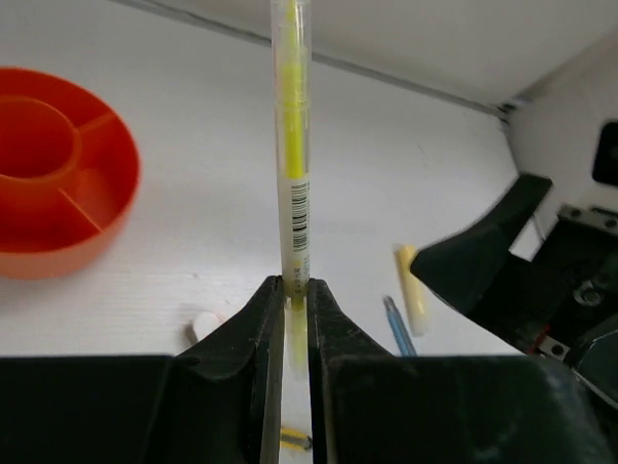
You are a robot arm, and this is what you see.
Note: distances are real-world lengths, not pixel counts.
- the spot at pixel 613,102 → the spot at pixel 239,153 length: 71.3 centimeters
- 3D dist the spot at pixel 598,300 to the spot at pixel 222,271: 32.6 centimeters
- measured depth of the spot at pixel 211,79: 50.5 centimeters
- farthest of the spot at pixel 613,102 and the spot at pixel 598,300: The spot at pixel 613,102
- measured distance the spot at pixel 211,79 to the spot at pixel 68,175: 28.1 centimeters
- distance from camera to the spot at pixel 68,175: 27.3 centimeters
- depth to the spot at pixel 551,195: 81.0 centimeters
